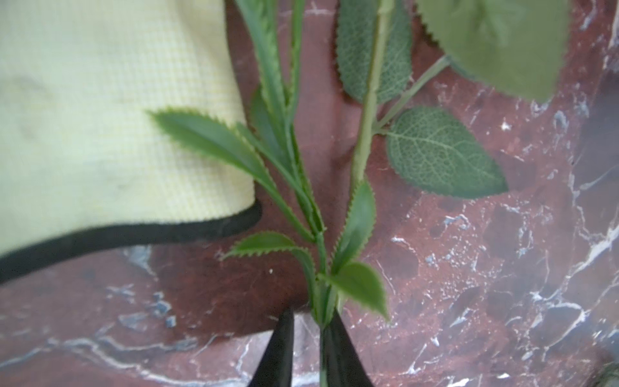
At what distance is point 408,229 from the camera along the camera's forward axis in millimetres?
110

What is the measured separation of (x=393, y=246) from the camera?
0.357 ft

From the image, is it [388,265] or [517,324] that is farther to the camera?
[517,324]

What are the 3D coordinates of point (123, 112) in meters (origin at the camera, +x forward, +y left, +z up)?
(0.049, 0.042, 0.017)

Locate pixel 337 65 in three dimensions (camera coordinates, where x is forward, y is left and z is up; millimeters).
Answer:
(81, -11, 44)

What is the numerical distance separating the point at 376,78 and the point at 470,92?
0.214ft

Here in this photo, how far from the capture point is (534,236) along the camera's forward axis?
14.7 cm

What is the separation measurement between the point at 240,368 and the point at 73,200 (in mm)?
88

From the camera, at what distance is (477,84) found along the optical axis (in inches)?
4.11

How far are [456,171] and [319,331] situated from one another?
0.300 feet

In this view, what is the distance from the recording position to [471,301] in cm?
14.0

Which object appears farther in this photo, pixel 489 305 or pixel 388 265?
pixel 489 305

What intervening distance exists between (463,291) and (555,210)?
3.44 inches

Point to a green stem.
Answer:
[321,251]

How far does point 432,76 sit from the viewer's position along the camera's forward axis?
9.6cm

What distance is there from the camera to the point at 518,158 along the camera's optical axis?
12.5 cm

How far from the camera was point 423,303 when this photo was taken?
0.411 feet
